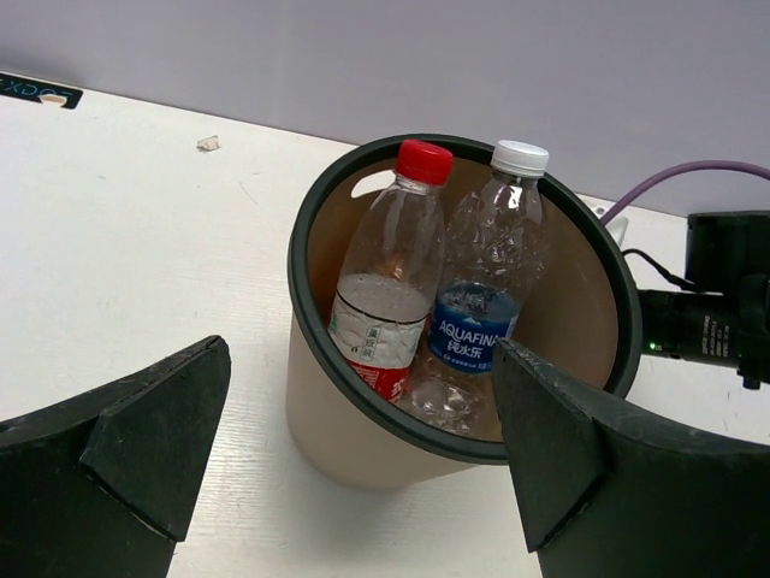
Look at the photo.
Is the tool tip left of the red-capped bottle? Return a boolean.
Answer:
True
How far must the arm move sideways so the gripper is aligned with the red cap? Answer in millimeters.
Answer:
That's 31 millimetres right.
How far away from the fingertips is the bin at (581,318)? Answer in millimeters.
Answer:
198 millimetres.
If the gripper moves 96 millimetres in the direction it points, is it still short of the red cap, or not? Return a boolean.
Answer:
True
